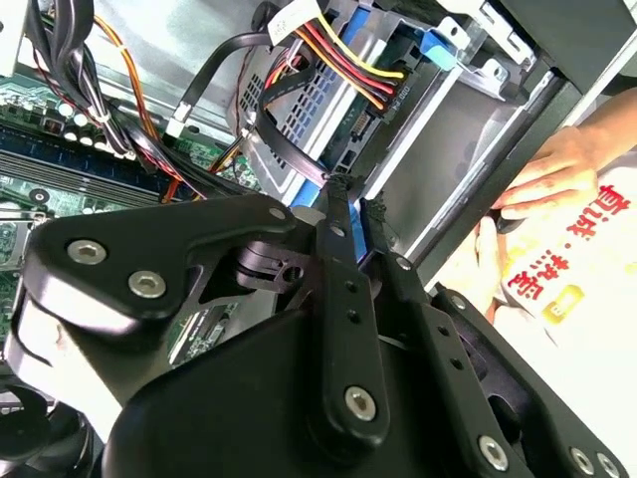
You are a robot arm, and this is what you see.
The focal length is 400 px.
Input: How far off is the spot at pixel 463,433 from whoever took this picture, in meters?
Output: 0.065 m
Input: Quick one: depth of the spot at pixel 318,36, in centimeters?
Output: 16.5 cm
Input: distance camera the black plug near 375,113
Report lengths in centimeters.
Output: 17.6 cm
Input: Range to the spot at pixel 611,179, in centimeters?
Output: 64.6 cm
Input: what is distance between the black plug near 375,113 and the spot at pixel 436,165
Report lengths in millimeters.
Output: 92 mm
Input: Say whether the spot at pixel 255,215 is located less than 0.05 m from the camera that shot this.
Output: no
